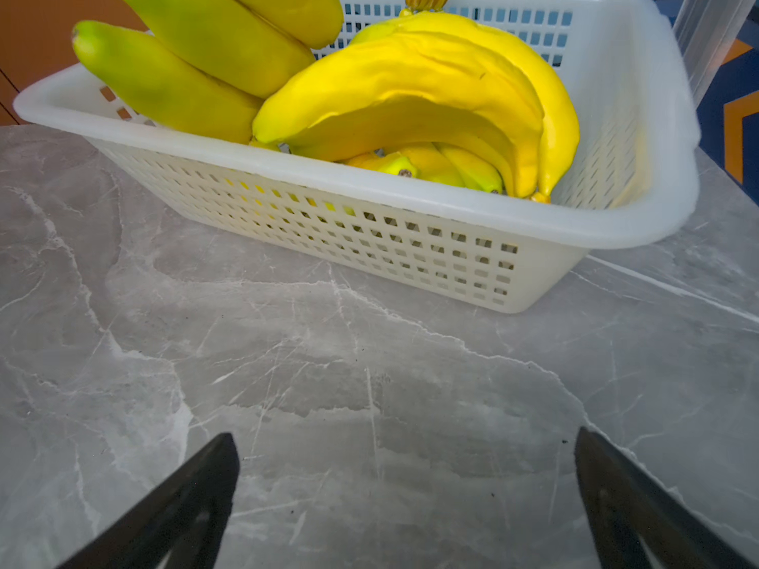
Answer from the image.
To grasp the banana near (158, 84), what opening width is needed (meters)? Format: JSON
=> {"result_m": 0.028}
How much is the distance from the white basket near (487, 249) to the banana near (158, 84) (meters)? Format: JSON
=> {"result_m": 0.156}
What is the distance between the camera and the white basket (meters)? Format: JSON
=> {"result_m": 0.148}
